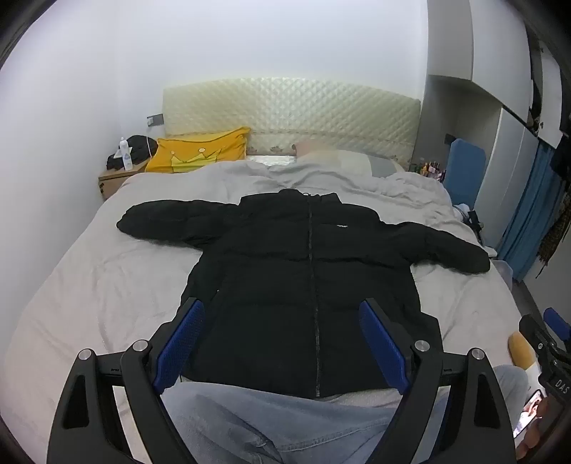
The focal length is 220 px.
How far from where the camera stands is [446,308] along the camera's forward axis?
0.452 metres

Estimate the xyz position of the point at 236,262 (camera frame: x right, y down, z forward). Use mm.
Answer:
(-111, 52, 535)

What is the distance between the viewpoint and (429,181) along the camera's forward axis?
1.014m

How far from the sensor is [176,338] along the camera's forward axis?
0.078 metres

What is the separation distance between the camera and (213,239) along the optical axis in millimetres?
604

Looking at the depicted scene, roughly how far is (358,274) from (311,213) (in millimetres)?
280

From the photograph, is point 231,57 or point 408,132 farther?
point 408,132

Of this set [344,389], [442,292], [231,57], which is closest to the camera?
[344,389]

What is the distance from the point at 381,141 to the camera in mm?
1268

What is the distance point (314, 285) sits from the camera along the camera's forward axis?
47.2 cm

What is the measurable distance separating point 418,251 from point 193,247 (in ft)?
2.223

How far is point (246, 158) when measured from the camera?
1.272 m

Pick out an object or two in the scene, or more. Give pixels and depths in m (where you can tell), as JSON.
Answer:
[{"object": "grey-covered bed", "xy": [89, 278]}, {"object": "yellow pillow", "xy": [200, 152], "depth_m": 1.152}]

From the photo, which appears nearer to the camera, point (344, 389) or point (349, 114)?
point (344, 389)

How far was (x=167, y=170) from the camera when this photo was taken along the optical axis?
3.548ft

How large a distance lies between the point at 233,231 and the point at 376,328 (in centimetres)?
56.5

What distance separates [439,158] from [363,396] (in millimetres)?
1773

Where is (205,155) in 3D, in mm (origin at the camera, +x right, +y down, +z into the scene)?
(-428, -488, 1132)
